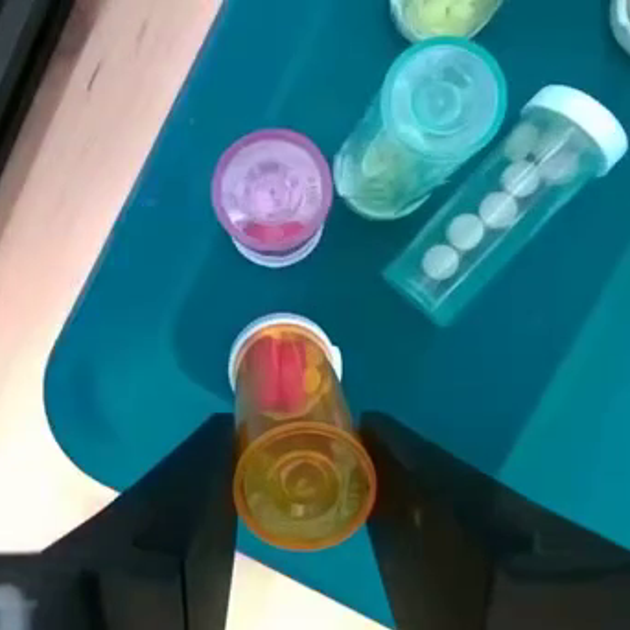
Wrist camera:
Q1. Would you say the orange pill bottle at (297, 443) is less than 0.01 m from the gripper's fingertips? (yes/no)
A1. No

